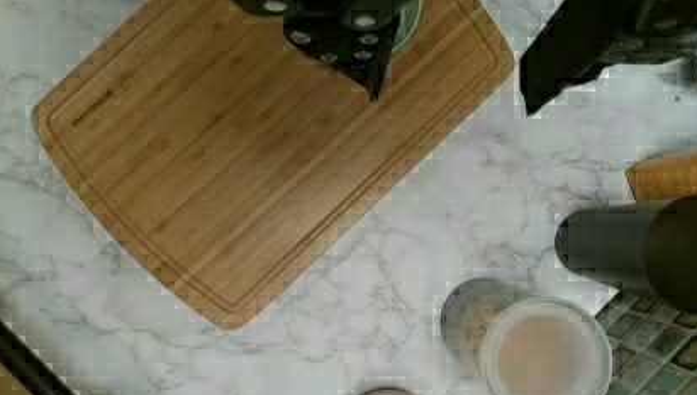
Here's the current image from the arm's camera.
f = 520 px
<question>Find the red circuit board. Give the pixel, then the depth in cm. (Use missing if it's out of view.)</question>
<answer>missing</answer>
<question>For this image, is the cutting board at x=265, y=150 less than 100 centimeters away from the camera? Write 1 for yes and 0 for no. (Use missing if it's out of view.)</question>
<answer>1</answer>
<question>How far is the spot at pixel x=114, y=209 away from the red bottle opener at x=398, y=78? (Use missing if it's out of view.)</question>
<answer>missing</answer>
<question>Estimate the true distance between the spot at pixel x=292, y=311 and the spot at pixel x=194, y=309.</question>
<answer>9.8 centimeters</answer>
